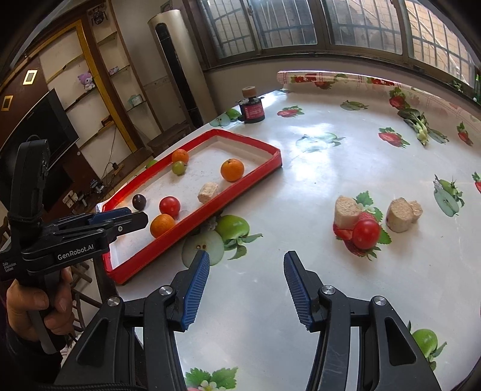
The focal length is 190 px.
> Measure the red tomato located at (x=366, y=232) to the green fruit located at (x=231, y=227), straight line.
[A] 15.7 cm
[B] 27.7 cm
A
> check: width of the green fruit located at (x=231, y=227) < 5 cm?
[A] Yes
[B] No
A
> Depth to the green fruit located at (x=231, y=227), please.
[A] 14.8 cm
[B] 23.0 cm
B
